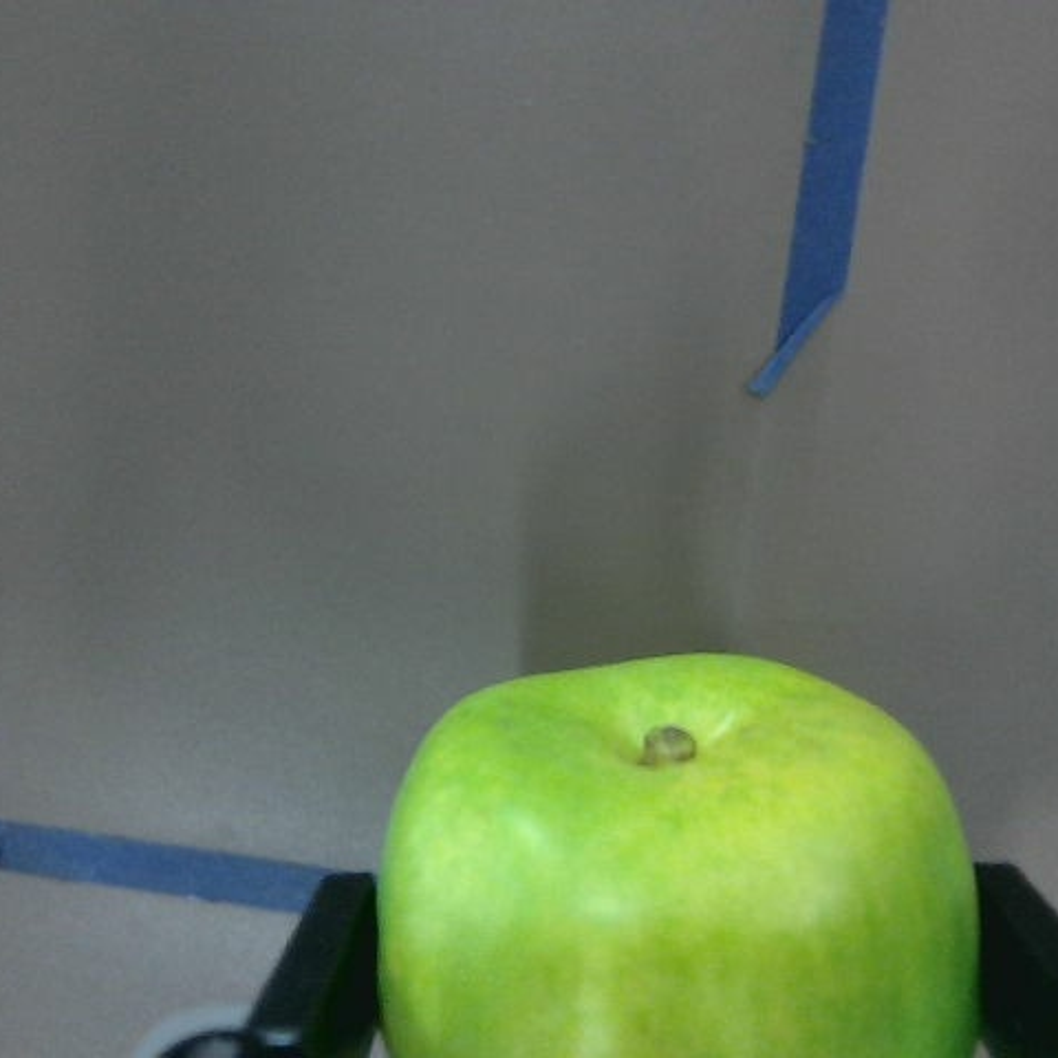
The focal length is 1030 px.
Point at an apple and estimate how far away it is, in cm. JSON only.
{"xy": [684, 854], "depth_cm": 12.3}
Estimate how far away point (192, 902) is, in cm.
19.0
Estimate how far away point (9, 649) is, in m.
0.188
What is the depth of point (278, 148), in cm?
17.3
